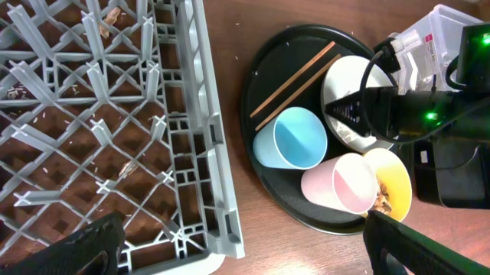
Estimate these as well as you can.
The white plate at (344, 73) on the left side of the tool? no
Can you see if the light-blue cup at (289, 141) is left of the fingertips? no
The gripper must shift which way to line up with the pink cup at (344, 187), left or right? right
From the tips of the fingers, how far forward along the approach axis is the pink cup at (344, 187) in cm? Roughly is fine. Write numbers in words. twenty-three centimetres
